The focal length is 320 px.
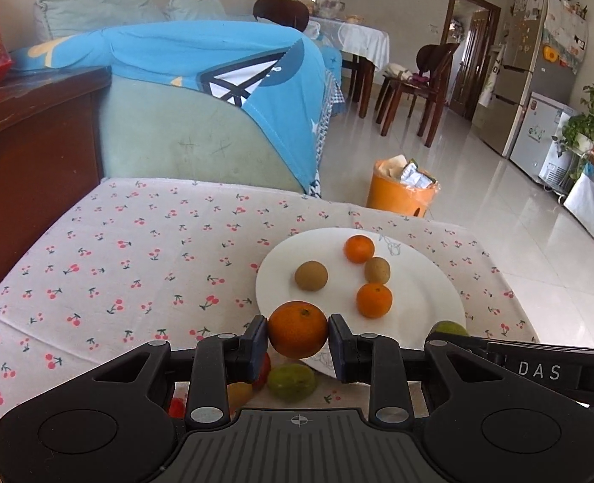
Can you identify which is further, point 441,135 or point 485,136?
point 485,136

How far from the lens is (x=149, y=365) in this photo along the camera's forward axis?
0.08 metres

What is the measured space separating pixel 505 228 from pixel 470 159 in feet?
3.49

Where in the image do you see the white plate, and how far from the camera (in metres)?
(423, 287), 0.313 metres

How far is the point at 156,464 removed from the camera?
4.3cm

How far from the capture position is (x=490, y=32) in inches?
127.86

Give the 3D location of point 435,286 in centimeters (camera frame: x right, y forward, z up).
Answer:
(14.5, 31.0, -4.7)

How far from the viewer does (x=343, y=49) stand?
2060mm

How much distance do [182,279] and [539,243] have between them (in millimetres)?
1663

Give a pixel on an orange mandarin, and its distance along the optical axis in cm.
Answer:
(297, 328), 13.7 cm

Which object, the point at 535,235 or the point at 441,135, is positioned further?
the point at 441,135

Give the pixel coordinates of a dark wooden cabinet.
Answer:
(24, 156)

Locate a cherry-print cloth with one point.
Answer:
(138,267)

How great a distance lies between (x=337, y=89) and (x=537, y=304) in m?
1.57

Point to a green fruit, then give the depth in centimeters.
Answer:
[291, 382], 19.7 centimeters

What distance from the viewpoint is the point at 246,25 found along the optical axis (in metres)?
0.32

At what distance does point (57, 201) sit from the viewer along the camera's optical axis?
0.32 m

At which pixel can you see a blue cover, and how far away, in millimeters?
(215, 93), 354 millimeters

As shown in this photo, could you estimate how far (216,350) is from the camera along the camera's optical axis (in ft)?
0.30

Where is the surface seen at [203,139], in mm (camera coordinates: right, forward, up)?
(-125, 394, 136)

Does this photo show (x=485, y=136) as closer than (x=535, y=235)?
No

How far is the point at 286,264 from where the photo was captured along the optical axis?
1.019 feet

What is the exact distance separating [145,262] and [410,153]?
1.89 m
